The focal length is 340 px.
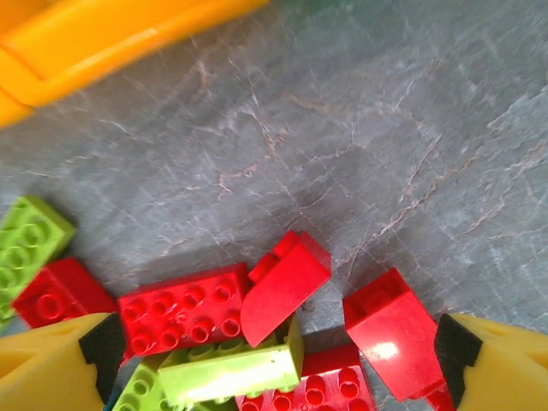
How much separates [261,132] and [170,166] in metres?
0.052

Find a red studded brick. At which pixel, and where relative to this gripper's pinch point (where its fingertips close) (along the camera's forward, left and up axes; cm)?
(180, 312), offset (7.0, 4.8, -1.9)

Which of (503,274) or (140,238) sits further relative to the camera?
(140,238)

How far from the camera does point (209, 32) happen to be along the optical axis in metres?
0.166

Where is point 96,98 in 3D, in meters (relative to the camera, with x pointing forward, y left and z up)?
(0.178, 0.097, 0.056)

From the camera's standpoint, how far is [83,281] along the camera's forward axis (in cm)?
17.9

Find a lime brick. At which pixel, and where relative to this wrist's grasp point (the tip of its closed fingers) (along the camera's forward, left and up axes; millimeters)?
(231, 368), offset (54, 21, -38)

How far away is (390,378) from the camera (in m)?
0.136

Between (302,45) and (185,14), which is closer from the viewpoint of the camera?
(185,14)

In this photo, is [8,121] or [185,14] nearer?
[185,14]

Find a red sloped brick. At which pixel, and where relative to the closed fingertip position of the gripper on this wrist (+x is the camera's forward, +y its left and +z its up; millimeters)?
[287,287], offset (48, -4, 0)

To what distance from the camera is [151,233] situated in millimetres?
181

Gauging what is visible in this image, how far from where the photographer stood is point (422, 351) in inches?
5.25

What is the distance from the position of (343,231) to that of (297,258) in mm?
37

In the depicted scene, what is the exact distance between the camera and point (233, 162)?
171mm

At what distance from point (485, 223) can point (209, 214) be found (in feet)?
0.442

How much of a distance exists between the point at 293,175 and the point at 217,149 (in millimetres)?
41

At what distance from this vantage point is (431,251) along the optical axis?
16.0 cm

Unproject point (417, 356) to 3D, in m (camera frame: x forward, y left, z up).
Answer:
(0.134, -0.056, -0.062)

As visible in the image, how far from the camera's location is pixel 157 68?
0.563 ft
